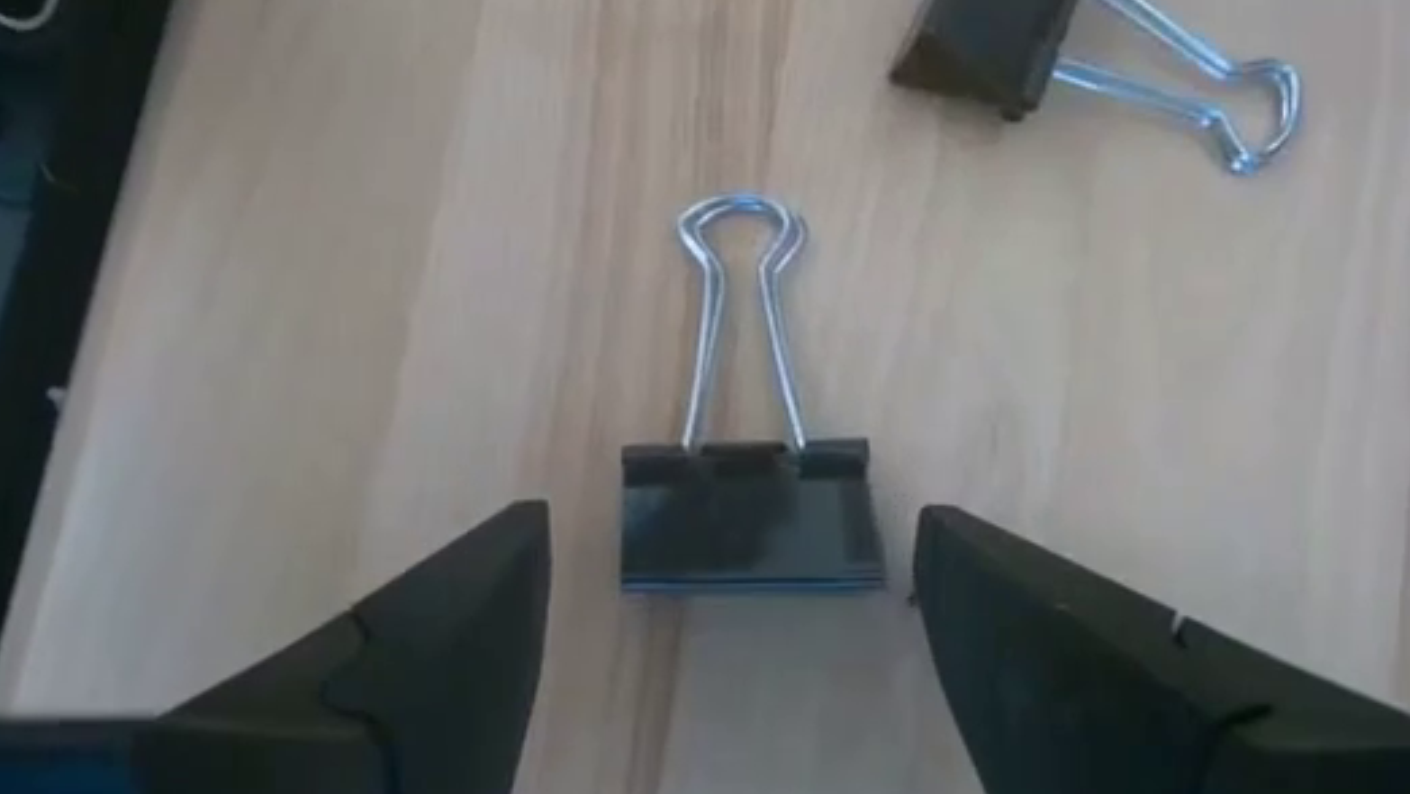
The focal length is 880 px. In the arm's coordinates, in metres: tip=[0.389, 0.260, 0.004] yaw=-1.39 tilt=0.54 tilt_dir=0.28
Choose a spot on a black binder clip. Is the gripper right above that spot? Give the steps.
Black binder clip: at (752, 517)
Where the gripper would land: (746, 556)
Offset right in the image ≈ 0.001 m
Offset up in the image ≈ 0.005 m
Image right, in the arm's axes = (cos(yaw), sin(yaw)) = (cos(-1.39), sin(-1.39)) = (0.180, -0.984)
Image up, in the arm's axes = (-sin(yaw), cos(yaw)) = (0.984, 0.180)
Move = offset right × image right + offset up × image up = 0.001 × (0.180, -0.984) + 0.005 × (0.984, 0.180) = (0.005, 0.000) m
Target = tip + move = (0.389, 0.260) + (0.005, 0.000) = (0.394, 0.260) m
Length of the move = √(0.005² + 0.000²) = 0.005 m
Lined up (within 0.02 m)? 0.005 < 0.02, so yes
